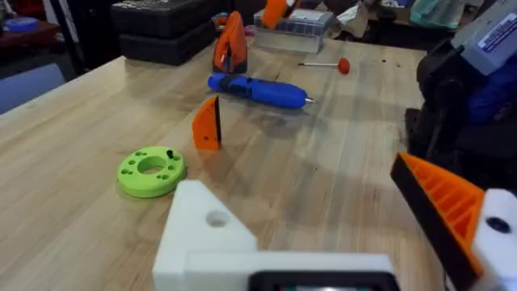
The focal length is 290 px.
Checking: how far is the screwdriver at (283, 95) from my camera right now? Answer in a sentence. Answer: The depth of the screwdriver at (283, 95) is 0.54 metres.
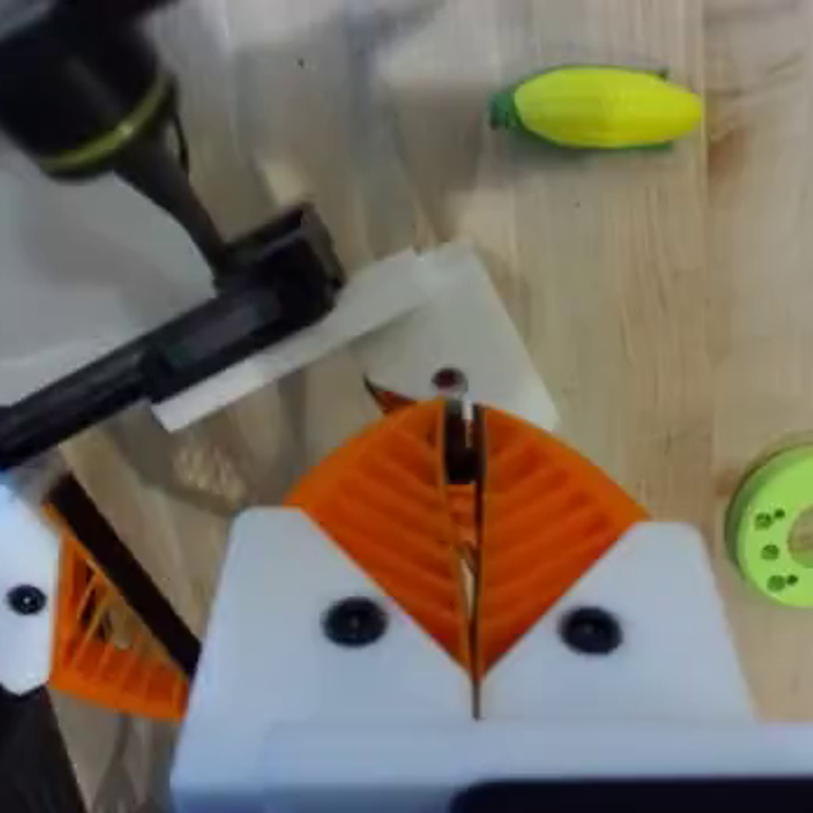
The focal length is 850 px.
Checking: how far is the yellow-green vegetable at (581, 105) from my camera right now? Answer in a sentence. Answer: The depth of the yellow-green vegetable at (581, 105) is 0.35 metres.
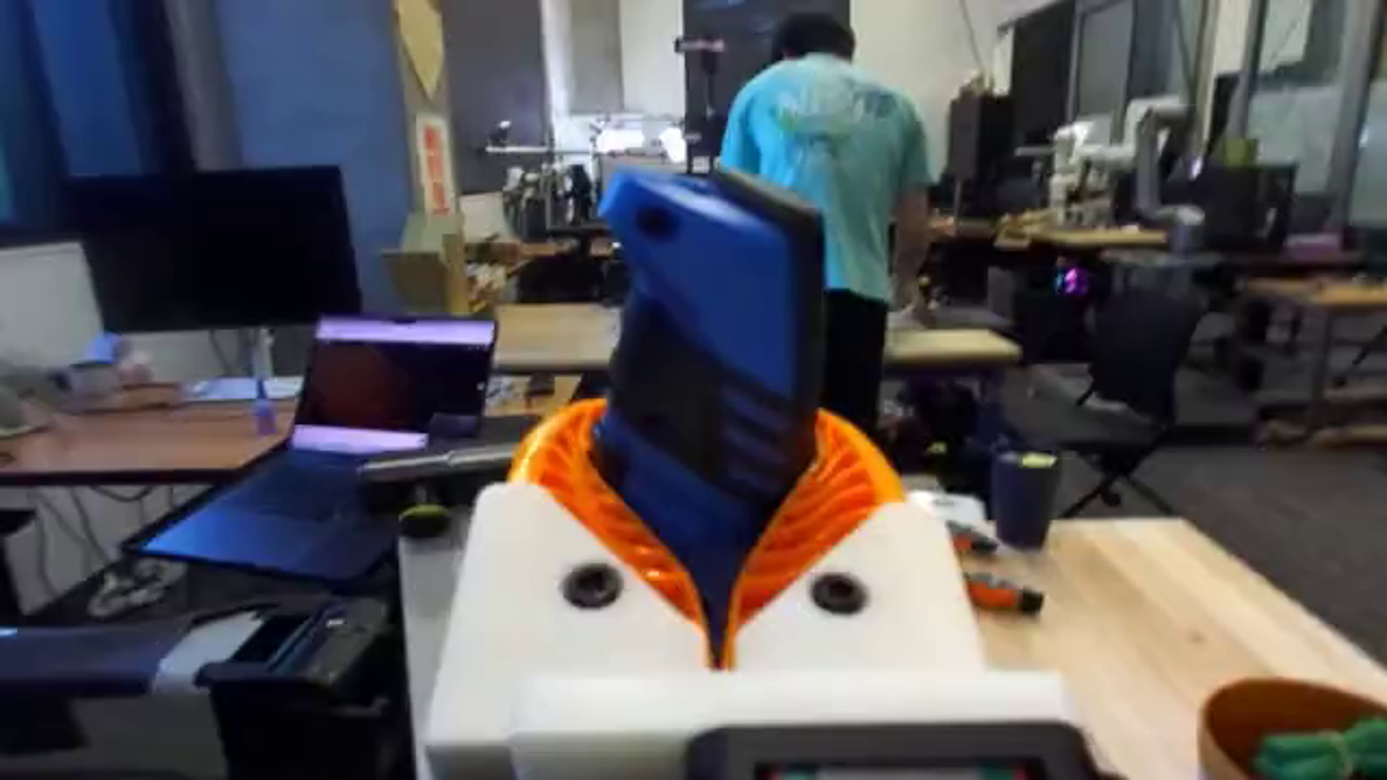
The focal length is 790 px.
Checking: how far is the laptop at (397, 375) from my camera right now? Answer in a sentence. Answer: The depth of the laptop at (397, 375) is 1.06 metres.
